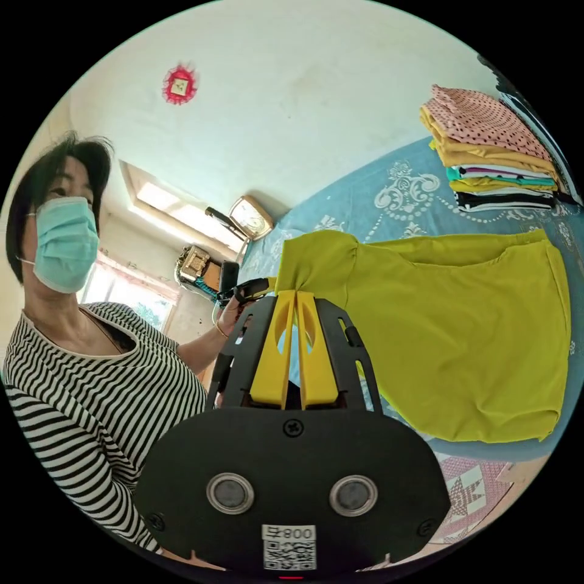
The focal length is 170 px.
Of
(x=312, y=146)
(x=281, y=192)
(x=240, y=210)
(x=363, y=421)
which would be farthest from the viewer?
(x=240, y=210)

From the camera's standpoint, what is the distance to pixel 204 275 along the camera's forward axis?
3.003 meters

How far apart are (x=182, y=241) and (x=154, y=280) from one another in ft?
3.936

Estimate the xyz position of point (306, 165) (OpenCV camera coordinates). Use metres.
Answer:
(0.081, -0.819, 0.885)

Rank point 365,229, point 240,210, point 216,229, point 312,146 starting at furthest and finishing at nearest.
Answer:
1. point 216,229
2. point 240,210
3. point 312,146
4. point 365,229

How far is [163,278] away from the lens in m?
3.182

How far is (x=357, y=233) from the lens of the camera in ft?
2.013

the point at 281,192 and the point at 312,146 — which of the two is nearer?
the point at 312,146

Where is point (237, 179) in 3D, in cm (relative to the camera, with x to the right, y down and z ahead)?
(-45.4, -94.6, 114.2)

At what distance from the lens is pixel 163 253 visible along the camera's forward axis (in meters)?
3.166

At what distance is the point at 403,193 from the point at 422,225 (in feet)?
0.637

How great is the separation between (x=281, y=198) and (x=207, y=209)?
3.268ft

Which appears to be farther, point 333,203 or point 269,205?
point 269,205

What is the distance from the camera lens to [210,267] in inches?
121.81

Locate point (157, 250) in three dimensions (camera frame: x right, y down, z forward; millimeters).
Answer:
(-3112, -1062, 3074)

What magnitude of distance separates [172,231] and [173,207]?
2.179 feet

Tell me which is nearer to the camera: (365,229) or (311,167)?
(365,229)

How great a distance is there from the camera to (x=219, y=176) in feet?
3.752

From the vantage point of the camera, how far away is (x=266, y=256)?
1.323 m

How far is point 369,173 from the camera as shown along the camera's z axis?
68.3 centimetres

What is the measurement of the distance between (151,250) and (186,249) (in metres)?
1.192

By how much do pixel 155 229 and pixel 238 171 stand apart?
8.873 feet

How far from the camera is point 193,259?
2.748m
